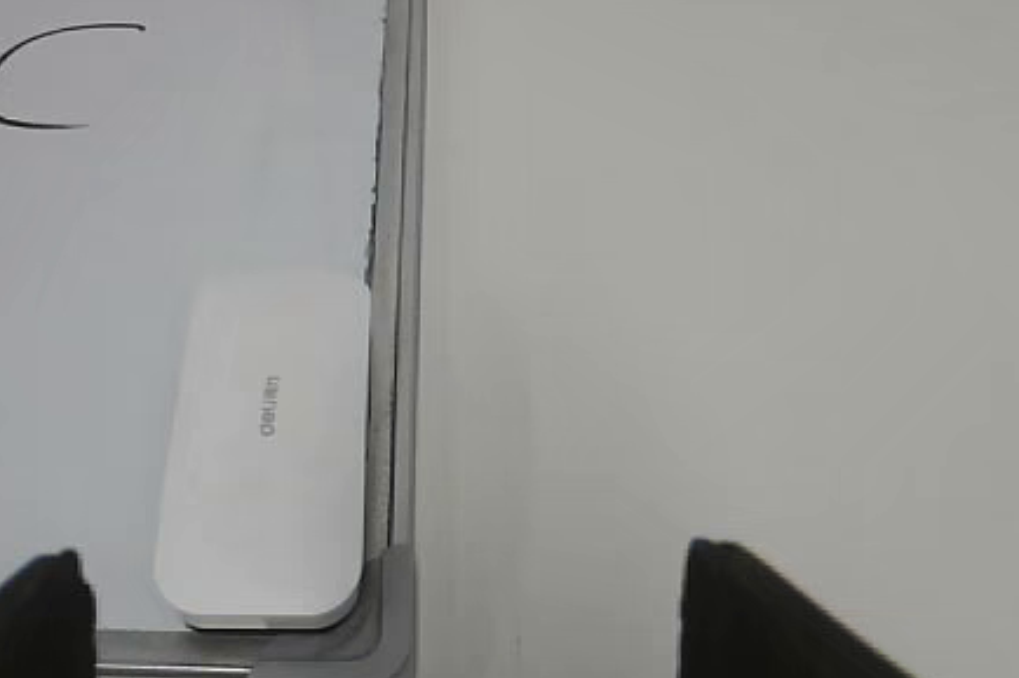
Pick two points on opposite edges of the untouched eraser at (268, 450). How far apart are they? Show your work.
Real size ≈ 6.1 cm
Endpoints: (170, 447), (365, 453)
Apparent size = √((365 - 170)² + (453 - 447)²) = 195 px
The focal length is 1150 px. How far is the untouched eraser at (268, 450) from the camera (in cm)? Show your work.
Depth = focal length × real size / apparent size = 1150 × 6.1 / 195 = 36.0 cm
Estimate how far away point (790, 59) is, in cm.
50.7
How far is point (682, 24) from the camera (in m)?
0.523
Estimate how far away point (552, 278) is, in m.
0.432
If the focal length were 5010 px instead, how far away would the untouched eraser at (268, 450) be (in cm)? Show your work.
Depth = focal length × real size / apparent size = 5010 × 6.1 / 195 = 156.7 cm
